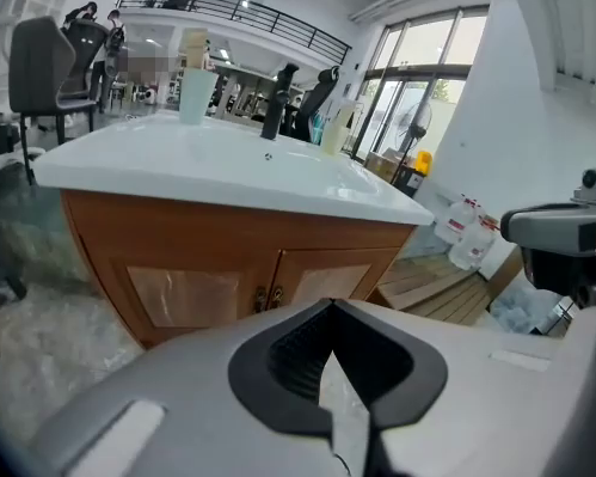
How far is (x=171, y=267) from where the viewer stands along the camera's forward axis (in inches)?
8.59

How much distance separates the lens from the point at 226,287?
27.1cm

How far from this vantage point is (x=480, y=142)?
4.642 feet

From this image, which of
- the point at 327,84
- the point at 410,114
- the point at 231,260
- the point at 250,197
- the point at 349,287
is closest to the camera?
the point at 250,197

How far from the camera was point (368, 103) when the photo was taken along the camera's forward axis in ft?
12.155

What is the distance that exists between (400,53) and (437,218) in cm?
428.9

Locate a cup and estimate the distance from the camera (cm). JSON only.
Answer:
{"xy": [197, 93], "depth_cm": 30.4}

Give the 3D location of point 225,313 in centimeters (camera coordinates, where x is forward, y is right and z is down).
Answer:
(31.9, -13.4, 13.7)

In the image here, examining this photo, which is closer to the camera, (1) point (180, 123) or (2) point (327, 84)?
(1) point (180, 123)

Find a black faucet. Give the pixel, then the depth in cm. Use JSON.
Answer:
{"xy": [270, 117], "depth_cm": 40.0}

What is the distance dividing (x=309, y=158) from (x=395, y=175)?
2.462 m

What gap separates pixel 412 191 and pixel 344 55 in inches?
210.19

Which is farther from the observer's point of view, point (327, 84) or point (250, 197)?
point (327, 84)

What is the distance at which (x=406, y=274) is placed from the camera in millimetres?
1061

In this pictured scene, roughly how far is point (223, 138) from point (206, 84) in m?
0.138

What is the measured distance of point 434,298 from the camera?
41.03 inches

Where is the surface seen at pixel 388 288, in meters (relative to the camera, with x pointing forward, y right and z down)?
(0.918, 0.495, 0.293)

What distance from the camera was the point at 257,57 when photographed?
4.085 m

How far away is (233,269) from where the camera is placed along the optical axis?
0.250 metres
